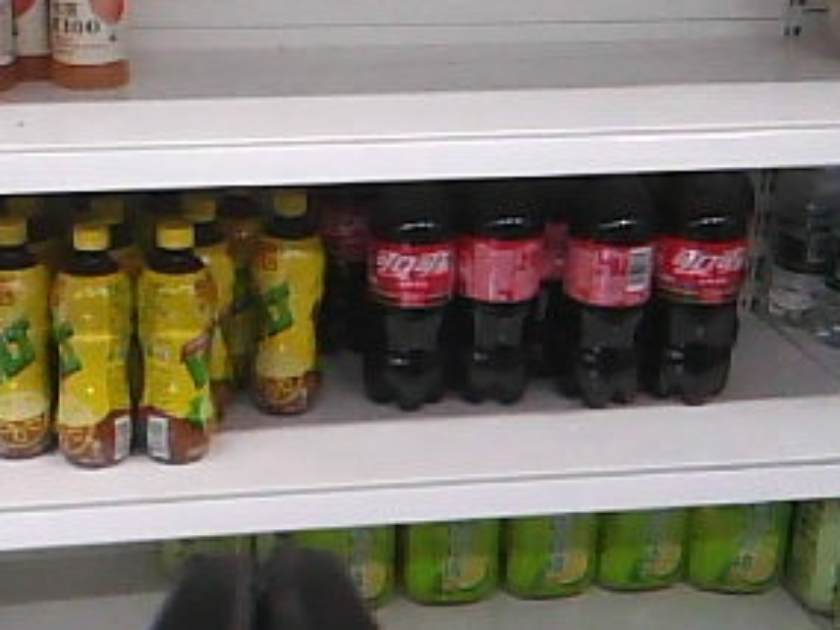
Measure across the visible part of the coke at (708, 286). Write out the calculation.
True size ≈ 7.6 cm
Opposite edges: (655, 281), (740, 290)
Size in the image = √((740 − 655)² + (290 − 281)²) = 85 px
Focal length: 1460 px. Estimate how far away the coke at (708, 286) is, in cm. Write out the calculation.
Depth = focal length × true size / size in the image = 1460 × 7.6 / 85 = 130.5 cm
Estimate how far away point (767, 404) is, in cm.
135.8
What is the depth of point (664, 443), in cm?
128.8
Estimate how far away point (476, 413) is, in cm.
133.2
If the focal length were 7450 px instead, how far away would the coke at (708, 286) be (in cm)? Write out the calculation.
Depth = focal length × true size / size in the image = 7450 × 7.6 / 85 = 666.1 cm
